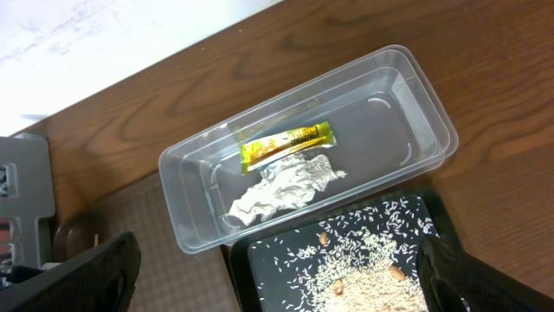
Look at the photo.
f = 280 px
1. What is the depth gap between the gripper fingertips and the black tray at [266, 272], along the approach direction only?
Roughly 21.7 centimetres ahead of the tips.
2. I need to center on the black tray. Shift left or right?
Left, that's it.
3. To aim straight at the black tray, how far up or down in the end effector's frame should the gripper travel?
24.1 centimetres down.
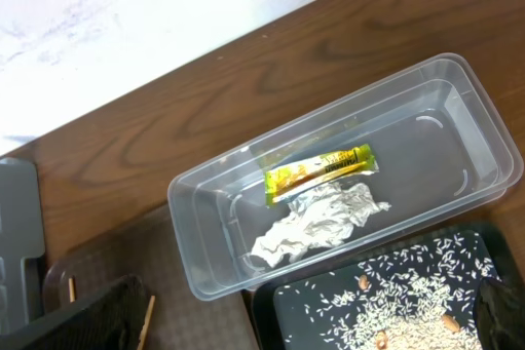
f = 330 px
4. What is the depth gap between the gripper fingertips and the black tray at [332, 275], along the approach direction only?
Roughly 23.8 centimetres ahead of the tips.
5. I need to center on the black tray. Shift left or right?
Right, that's it.
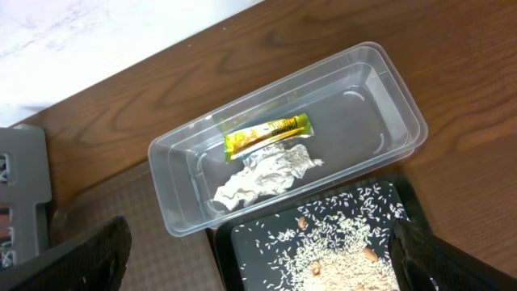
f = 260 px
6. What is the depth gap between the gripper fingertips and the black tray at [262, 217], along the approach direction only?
Roughly 24.4 centimetres ahead of the tips.
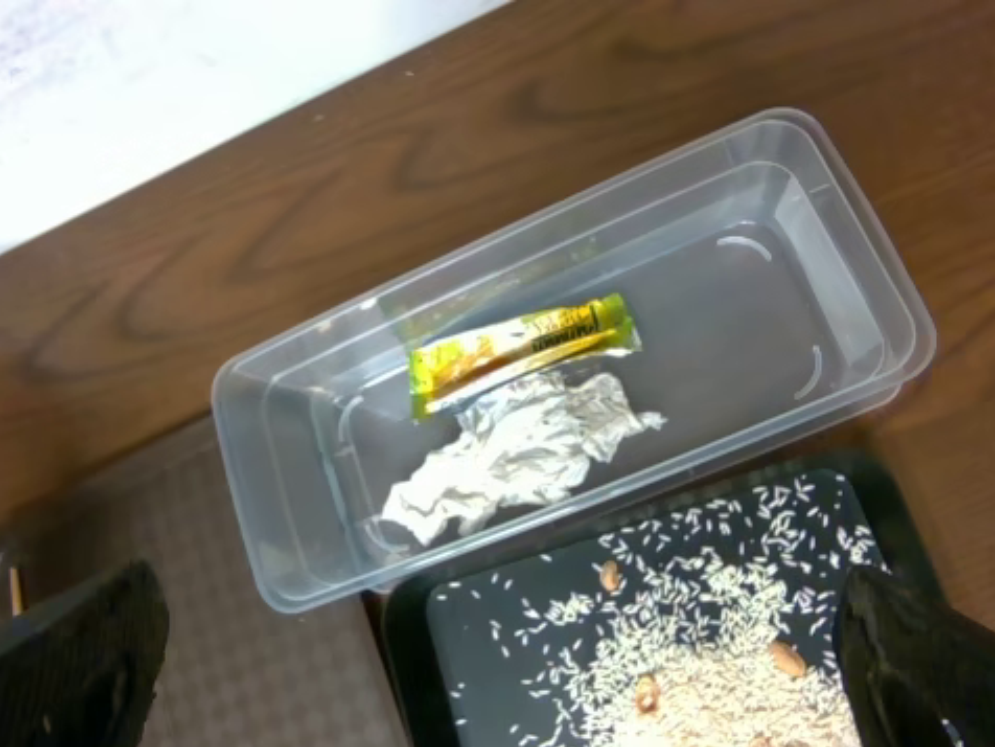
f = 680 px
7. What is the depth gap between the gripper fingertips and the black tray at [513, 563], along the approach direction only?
Roughly 24.2 centimetres ahead of the tips.
